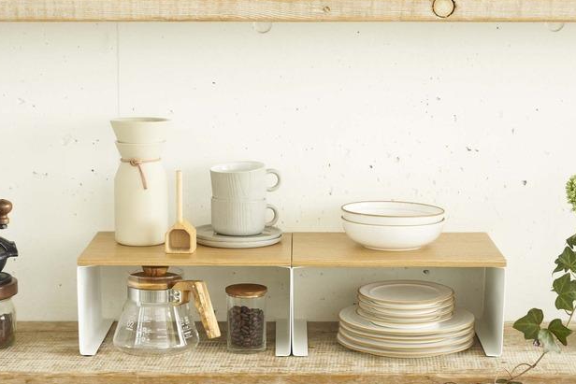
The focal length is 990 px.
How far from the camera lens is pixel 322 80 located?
2.24m

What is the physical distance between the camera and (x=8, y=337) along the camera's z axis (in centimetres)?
213

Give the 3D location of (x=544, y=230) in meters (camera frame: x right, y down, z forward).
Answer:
(0.60, 0.09, 2.30)

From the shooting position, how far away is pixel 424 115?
2252mm

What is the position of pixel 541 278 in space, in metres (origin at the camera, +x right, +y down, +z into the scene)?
(0.59, 0.20, 2.32)

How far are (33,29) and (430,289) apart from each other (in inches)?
41.7

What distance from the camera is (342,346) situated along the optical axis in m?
2.13

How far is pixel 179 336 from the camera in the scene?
82.6 inches

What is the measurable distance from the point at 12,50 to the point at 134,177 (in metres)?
0.43

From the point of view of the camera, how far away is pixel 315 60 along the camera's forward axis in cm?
223

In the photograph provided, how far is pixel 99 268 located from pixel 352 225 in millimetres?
593

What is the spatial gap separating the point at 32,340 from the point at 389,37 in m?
1.04

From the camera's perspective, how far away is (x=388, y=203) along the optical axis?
2.22 metres

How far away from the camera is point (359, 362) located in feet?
6.69

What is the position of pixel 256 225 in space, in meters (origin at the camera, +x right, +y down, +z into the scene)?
(-0.07, 0.07, 2.13)

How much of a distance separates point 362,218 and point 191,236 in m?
0.36

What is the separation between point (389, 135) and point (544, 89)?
364mm

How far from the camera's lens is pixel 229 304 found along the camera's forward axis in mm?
2103
